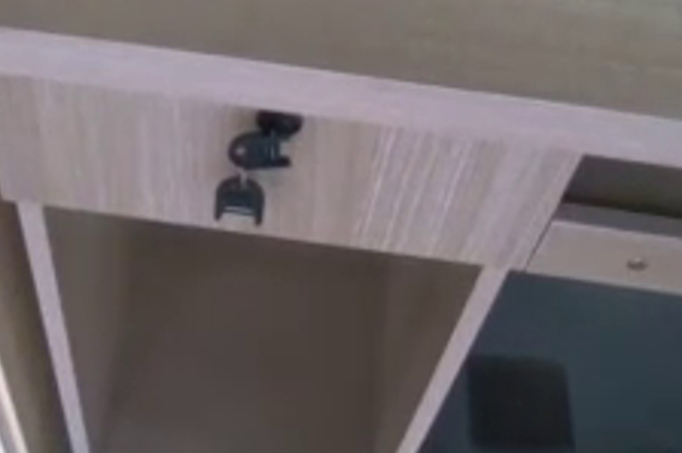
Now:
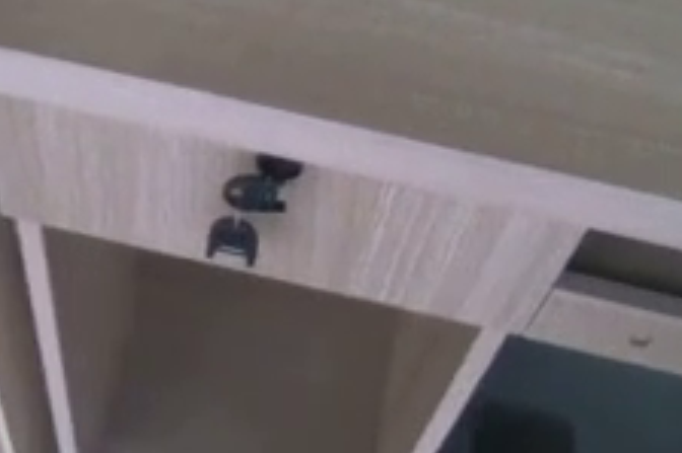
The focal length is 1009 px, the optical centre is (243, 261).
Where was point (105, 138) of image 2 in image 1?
[104, 110]
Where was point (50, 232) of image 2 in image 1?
[52, 212]
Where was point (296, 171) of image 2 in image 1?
[297, 125]
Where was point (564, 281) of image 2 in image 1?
[562, 211]
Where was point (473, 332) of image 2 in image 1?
[475, 273]
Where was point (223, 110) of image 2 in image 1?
[221, 70]
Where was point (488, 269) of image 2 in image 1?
[488, 205]
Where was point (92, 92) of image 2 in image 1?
[92, 63]
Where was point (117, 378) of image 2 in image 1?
[118, 362]
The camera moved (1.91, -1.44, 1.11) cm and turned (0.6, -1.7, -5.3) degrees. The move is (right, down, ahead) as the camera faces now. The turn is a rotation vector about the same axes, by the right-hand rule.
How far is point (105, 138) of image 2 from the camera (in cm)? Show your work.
Same point in image 1: (104, 110)
Lens distortion: small
Corrected for the turn = (104, 110) rotated by (-0.6, 1.7, 5.3) degrees = (148, 111)
Disparity in x = 148 - 105 = 43 px
Pixels from centre = 148 - 243 = -95 px
Depth = (focal length * move right - pixels from centre * move ahead) / disparity = (1009 * 1.91 - (-95) * 1.11) / 43 = (1927.19 - (-105.45)) / 43 = 2032.64 / 43 = 47.3 cm
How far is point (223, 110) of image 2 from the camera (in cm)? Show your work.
Same point in image 1: (221, 70)
Lens distortion: small
Corrected for the turn = (221, 70) rotated by (-0.6, 1.7, 5.3) degrees = (268, 81)
Disparity in x = 268 - 223 = 45 px
Pixels from centre = 268 - 243 = 25 px
Depth = (focal length * move right - pixels from centre * move ahead) / disparity = (1009 * 1.91 - 25 * 1.11) / 45 = (1927.19 - 27.75) / 45 = 1899.44 / 45 = 42.2 cm
